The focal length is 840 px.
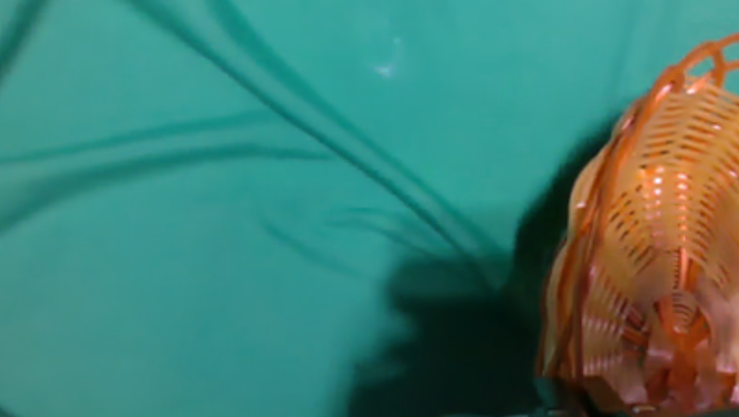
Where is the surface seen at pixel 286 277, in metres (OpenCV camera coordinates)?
(-0.038, 0.031, 0.387)

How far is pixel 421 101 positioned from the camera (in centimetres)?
37.6

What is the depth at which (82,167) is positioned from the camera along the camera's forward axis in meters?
0.383

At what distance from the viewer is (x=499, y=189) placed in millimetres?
379

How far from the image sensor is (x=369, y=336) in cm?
38.9

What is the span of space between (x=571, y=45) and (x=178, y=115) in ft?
0.586

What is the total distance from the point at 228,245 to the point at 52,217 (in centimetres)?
7.8

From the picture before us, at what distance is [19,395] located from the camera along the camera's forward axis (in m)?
0.396

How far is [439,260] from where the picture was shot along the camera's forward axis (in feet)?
1.260

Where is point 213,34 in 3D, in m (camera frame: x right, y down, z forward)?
(-0.068, -0.076, 0.372)

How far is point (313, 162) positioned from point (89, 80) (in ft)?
0.340

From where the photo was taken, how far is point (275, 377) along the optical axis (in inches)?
15.42

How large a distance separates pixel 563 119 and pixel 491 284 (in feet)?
0.271

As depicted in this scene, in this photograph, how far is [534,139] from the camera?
37.6 centimetres

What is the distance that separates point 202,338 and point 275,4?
6.07 inches

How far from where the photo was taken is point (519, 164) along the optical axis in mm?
378

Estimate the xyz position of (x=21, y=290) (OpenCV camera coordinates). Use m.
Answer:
(-0.156, 0.037, 0.391)

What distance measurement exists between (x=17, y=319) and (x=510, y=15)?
26.1cm
